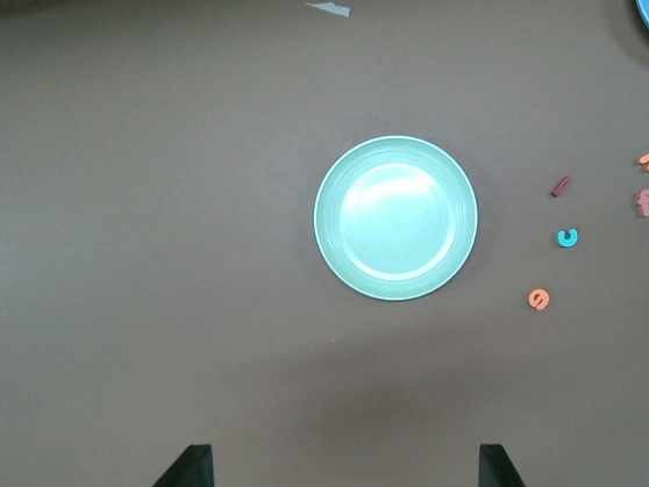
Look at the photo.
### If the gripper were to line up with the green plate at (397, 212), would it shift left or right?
right

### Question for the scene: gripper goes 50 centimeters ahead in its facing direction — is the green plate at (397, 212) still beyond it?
no

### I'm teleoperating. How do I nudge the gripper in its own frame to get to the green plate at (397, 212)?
3.6 centimeters to the right, 11.6 centimeters up and 40.9 centimeters forward

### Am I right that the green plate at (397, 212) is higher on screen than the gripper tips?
yes

